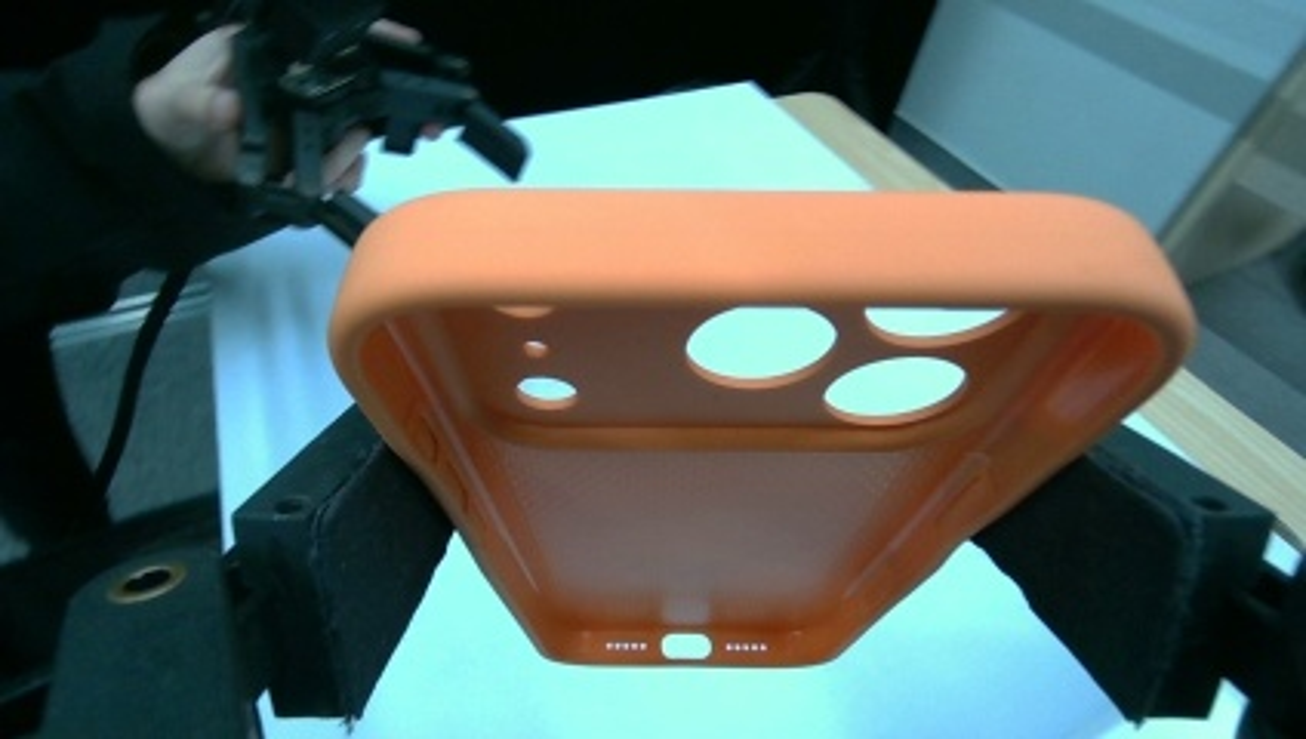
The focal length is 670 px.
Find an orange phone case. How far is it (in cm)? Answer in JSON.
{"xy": [756, 417], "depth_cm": 7.8}
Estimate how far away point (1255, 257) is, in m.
1.58
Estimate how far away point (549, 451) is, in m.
0.08
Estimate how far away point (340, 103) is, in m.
0.31
